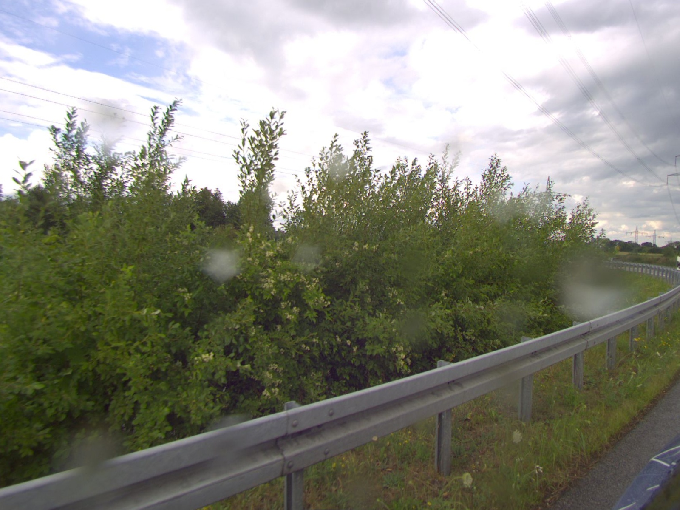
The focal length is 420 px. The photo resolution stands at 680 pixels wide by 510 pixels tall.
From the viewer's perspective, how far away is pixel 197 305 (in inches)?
155

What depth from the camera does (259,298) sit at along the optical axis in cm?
449

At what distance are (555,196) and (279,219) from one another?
7.53 meters

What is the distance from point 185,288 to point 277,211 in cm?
125

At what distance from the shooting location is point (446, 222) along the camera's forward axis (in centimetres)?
736

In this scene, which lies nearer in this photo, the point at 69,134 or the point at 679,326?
the point at 69,134

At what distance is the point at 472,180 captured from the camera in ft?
27.9

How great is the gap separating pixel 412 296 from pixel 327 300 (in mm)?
1070

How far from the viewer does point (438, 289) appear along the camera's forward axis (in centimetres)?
589

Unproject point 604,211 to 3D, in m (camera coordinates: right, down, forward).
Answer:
(5.81, -0.92, 9.45)

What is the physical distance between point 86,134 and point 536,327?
8646mm

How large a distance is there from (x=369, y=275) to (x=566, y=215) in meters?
5.85

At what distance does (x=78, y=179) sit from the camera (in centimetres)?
616

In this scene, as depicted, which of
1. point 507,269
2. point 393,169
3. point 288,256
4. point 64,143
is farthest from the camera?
point 507,269

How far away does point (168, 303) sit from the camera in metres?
4.12

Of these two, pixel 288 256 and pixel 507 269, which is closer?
pixel 288 256

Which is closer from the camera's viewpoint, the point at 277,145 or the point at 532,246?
the point at 277,145

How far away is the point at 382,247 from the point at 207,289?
2173 mm

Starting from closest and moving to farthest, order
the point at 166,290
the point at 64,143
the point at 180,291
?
the point at 180,291, the point at 166,290, the point at 64,143

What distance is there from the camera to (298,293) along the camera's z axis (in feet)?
14.7

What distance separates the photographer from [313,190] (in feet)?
17.0

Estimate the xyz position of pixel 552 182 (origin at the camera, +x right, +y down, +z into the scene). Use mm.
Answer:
(5113, -1690, 10332)

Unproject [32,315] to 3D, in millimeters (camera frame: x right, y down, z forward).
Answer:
(-2648, 506, 3559)
